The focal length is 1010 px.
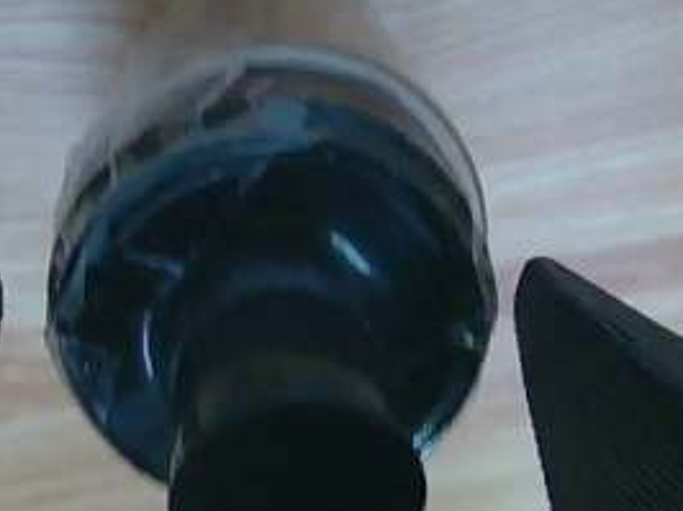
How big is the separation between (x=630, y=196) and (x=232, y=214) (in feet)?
0.491

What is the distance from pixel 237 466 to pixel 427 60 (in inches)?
5.78

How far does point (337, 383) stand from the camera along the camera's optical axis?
9.5 cm

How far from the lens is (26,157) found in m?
0.226

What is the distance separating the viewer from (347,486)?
0.096 metres

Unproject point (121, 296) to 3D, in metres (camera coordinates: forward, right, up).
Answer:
(0.120, -0.026, -0.005)

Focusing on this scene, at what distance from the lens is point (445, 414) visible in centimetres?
13.2

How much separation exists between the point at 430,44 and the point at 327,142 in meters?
0.112

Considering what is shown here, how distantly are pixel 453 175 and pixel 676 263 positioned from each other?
5.38 inches

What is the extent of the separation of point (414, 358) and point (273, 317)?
2.8 cm

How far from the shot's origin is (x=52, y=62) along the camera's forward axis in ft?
0.712

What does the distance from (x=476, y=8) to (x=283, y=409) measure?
0.149 metres

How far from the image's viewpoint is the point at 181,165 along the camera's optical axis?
11.7 centimetres

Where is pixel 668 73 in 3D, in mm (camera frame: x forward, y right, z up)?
(230, 74, 42)

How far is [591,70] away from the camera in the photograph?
228 millimetres

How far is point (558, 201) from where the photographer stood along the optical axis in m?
0.241

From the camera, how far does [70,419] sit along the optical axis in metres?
0.257

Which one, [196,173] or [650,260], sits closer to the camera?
[196,173]

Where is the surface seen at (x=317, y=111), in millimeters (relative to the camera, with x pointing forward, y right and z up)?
(121, -3, 18)
